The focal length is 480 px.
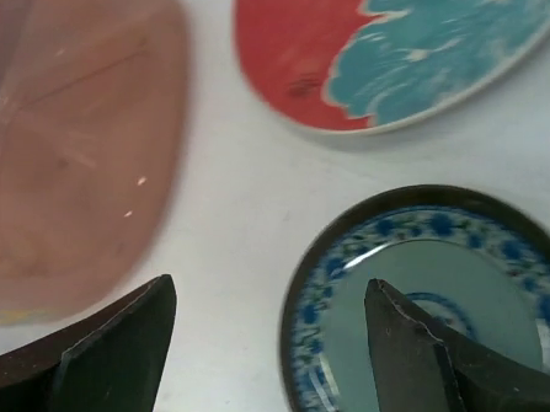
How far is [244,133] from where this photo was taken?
1.095ft

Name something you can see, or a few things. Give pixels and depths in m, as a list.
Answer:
- short dark scrawl (295, 86): 0.290 m
- red-and-teal plate (412, 21): 0.260 m

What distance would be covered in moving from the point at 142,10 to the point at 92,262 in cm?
19.2

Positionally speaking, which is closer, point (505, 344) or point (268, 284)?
point (505, 344)

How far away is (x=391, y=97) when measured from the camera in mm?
248

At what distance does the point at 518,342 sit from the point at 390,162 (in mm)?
111

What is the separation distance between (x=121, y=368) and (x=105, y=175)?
28.7cm

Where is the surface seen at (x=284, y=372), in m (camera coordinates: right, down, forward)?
(0.005, 0.089, 0.252)

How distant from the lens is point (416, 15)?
260 millimetres

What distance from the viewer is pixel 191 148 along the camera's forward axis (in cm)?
36.4

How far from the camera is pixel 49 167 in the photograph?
32.0 centimetres

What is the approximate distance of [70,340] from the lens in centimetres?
9.5

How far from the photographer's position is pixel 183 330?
12.85 inches

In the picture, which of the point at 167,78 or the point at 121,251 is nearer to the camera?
the point at 121,251

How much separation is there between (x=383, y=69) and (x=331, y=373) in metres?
0.16

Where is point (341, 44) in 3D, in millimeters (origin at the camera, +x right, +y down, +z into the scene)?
(39, -93, 284)

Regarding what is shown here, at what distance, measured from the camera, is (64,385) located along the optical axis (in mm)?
78

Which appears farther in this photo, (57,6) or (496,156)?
(57,6)
